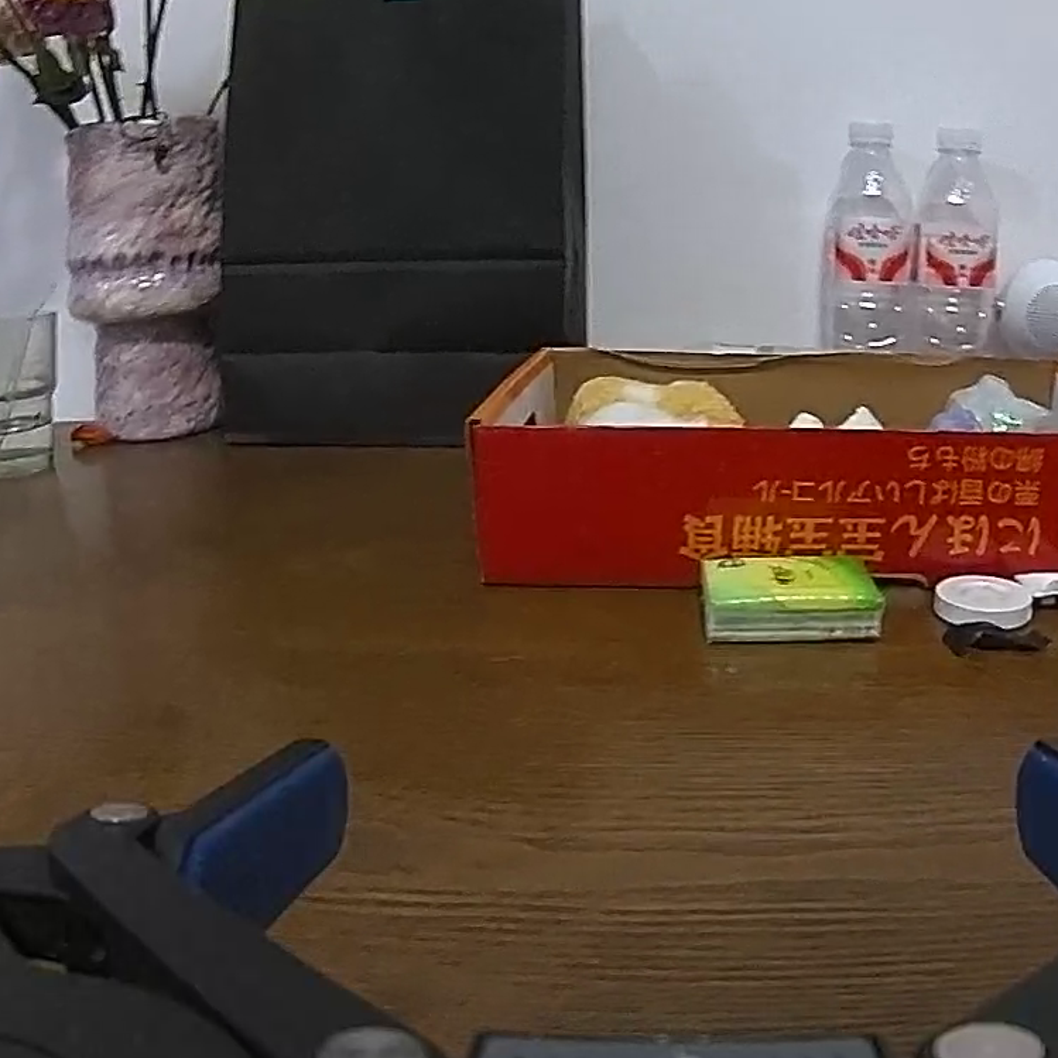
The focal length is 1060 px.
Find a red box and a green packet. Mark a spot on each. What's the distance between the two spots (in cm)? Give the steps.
Red box: pixel (839, 510), depth ≈ 43.1 cm
Green packet: pixel (793, 602), depth ≈ 38.3 cm
Difference across the image ≈ 4.0 cm
Depth difference = 43.1 - 38.3 = 4.8 cm
Straight-line distance = √(difference across the image² + depth difference²) = √(4.0² + 4.8²) = 6.2 cm
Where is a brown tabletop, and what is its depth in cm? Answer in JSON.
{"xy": [154, 701], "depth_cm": 33.0}
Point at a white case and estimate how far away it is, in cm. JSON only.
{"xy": [1002, 595], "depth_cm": 41.2}
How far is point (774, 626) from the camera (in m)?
0.39
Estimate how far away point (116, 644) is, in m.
0.37
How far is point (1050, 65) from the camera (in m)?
0.74
